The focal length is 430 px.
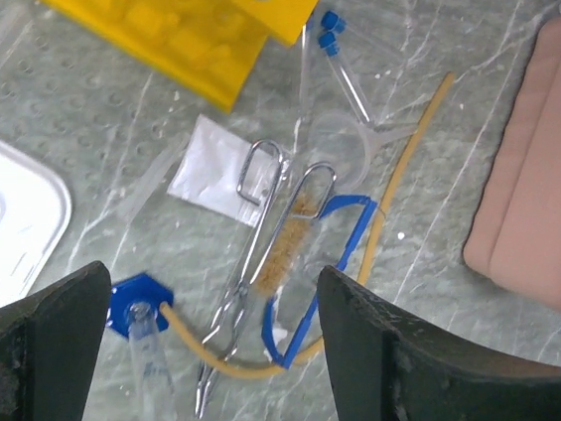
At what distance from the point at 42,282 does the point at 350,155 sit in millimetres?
269

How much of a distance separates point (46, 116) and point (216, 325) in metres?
0.210

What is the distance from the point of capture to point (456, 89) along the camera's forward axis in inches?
16.18

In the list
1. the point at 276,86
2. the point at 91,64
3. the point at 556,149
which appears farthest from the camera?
the point at 556,149

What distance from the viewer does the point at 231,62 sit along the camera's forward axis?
0.314m

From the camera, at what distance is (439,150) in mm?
415

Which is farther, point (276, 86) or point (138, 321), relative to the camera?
point (276, 86)

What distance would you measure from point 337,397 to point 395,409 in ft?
0.148

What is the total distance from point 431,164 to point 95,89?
0.978 ft

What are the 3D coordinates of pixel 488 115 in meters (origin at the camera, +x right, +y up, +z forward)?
(0.194, 0.089, 0.429)

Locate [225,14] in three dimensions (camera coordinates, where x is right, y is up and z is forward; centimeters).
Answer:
(-3.9, 14.0, 30.5)

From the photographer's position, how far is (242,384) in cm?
37.8

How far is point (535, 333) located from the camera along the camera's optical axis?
505 millimetres

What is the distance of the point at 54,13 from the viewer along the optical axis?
27.6 cm

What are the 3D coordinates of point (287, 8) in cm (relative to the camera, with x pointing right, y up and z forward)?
(0.3, 11.4, 24.4)

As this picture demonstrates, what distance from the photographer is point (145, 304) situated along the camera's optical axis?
323 millimetres

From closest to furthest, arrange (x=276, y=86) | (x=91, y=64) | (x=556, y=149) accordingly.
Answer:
(x=91, y=64), (x=276, y=86), (x=556, y=149)

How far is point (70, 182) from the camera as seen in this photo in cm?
29.5

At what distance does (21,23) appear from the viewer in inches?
10.57

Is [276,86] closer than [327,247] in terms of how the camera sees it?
Yes

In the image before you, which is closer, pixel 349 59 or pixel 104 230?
pixel 104 230

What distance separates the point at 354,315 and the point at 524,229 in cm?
32.4
